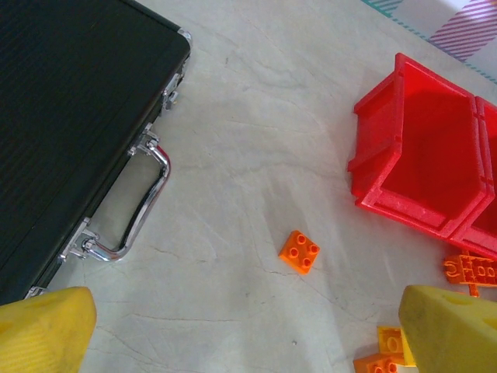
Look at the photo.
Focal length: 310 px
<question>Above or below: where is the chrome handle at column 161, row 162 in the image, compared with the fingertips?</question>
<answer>Above</answer>
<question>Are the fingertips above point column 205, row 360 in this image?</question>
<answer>Yes</answer>
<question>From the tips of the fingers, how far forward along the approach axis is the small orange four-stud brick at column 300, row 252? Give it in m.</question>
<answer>0.169 m</answer>
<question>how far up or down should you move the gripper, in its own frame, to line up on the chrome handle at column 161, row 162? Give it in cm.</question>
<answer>2.6 cm down</answer>
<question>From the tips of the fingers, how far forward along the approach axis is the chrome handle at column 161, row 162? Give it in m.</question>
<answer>0.185 m</answer>
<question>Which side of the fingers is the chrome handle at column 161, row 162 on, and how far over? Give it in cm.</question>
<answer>7.3 cm to the left</answer>
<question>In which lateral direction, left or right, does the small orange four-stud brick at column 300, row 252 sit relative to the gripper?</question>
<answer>Right</answer>
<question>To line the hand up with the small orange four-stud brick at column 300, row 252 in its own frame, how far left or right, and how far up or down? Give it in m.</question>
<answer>0.054 m to the right, 0.113 m down</answer>
